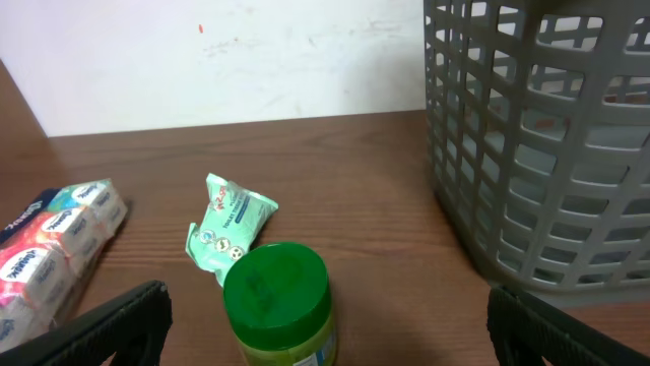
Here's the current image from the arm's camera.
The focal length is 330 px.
Sorting items by how far they are from the camera, farthest first, does the green-lidded jar come after the mint-green sachet seen at column 240, row 208?
=> Yes.
If a torch held at the camera lights two identical objects, which ends up lit more weakly, the green-lidded jar or the mint-green sachet seen at column 240, row 208?
=> The mint-green sachet.
